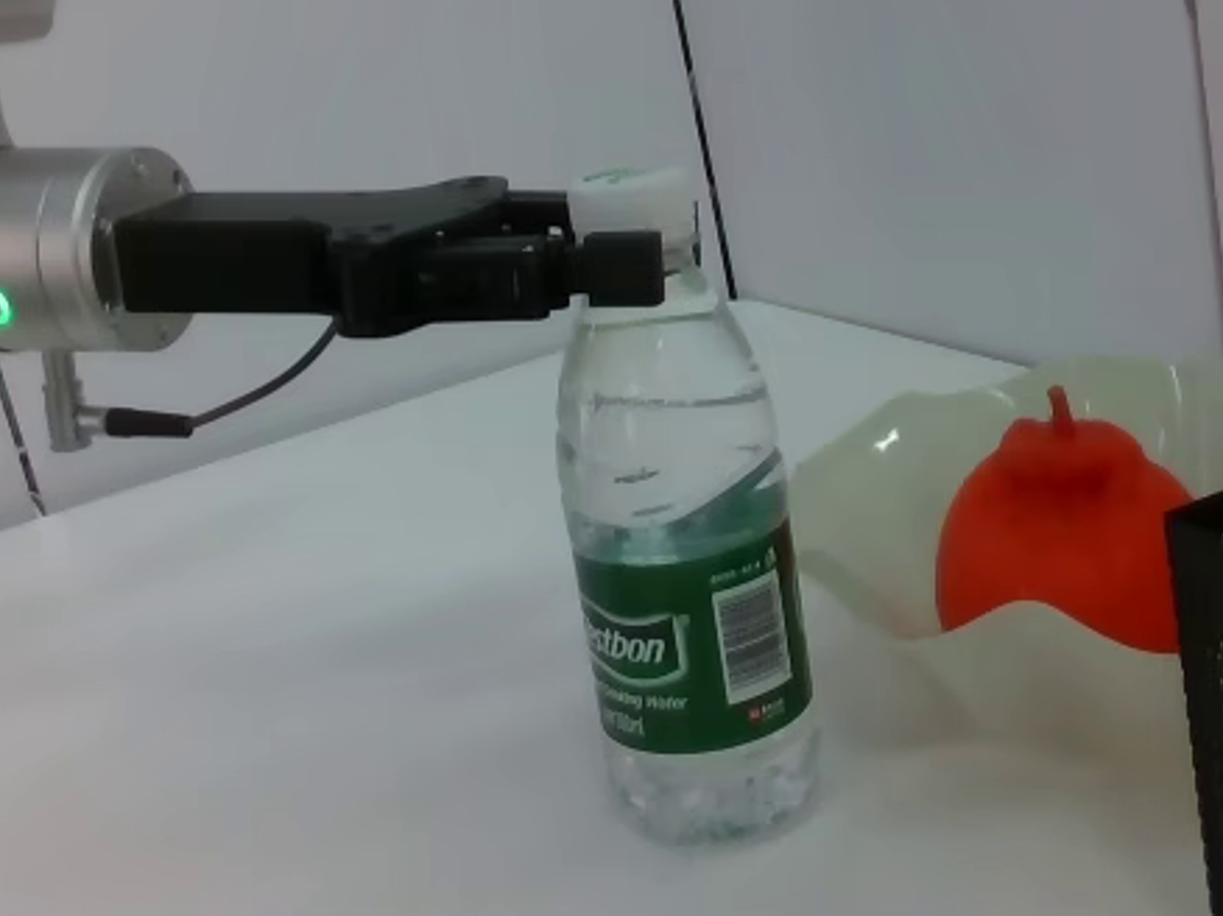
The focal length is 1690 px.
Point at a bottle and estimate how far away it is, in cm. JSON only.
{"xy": [668, 428], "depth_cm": 42.8}
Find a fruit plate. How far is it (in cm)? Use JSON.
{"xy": [1221, 420], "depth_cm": 58.8}
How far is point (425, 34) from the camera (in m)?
0.913
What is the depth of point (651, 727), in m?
0.447
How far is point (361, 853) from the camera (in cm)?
48.4
